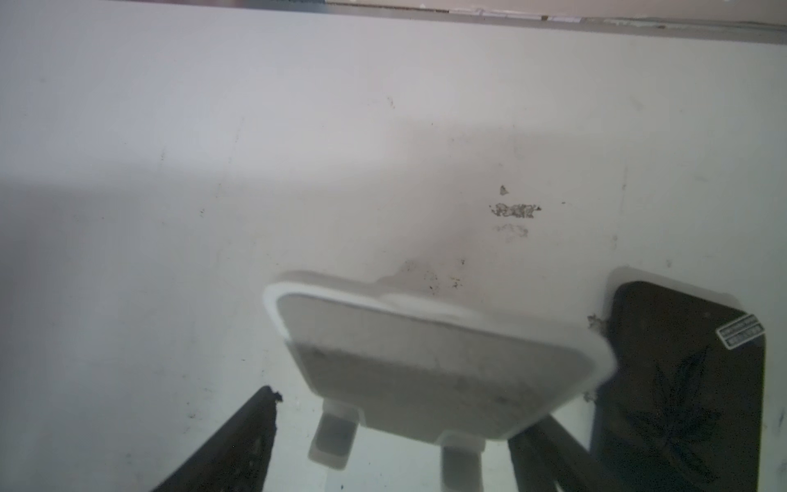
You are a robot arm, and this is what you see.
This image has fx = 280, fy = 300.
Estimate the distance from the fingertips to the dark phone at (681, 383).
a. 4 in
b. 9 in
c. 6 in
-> c
